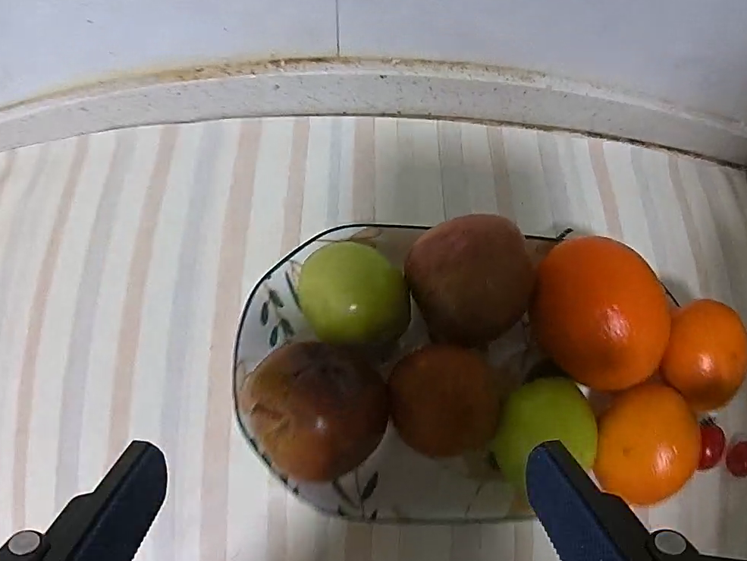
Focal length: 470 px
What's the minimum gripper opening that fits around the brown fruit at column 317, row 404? It measures about 0.062 m.
